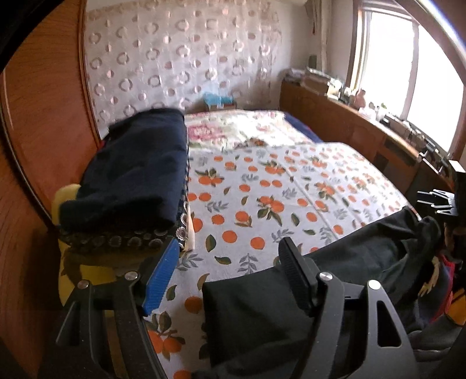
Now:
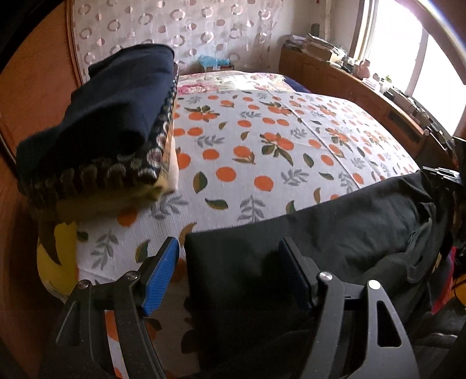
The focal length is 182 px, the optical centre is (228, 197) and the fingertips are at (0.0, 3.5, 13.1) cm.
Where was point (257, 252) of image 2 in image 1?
[253, 294]
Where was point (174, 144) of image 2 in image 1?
[189, 211]
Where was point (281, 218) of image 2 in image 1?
[268, 271]
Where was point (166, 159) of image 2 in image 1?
[186, 229]
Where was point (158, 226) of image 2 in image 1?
[182, 275]
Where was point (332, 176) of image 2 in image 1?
[314, 231]
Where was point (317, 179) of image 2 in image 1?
[301, 236]
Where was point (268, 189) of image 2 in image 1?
[260, 247]
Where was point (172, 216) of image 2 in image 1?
[192, 268]
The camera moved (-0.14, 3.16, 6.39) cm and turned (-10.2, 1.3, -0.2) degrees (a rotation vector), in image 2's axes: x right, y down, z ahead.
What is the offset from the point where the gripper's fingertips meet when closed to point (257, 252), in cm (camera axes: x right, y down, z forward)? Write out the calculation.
In image 1: (253, 294)
Lens distortion: too large to triangulate
Depth by eye ≈ 12.1 cm
Right of the camera ≈ 2.0 cm
Down from the camera ≈ 3.8 cm
From the fingertips = (right, down, depth) - fingertips = (2.0, 3.8, 12.1) - (0.0, 3.5, 13.1) = (2.0, 0.3, -1.0) cm
Would the fingertips close on that exact spot? maybe
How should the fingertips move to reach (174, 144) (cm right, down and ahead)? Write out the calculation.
In image 1: (189, 211)
Lens distortion: too large to triangulate
Depth by eye ≈ 18.0 cm
Right of the camera ≈ -5.8 cm
Down from the camera ≈ -5.6 cm
From the fingertips = (right, down, depth) - fingertips = (-5.8, -5.6, 18.0) - (0.0, 3.5, 13.1) = (-5.8, -9.1, 4.9) cm
Would the fingertips close on that exact spot? no
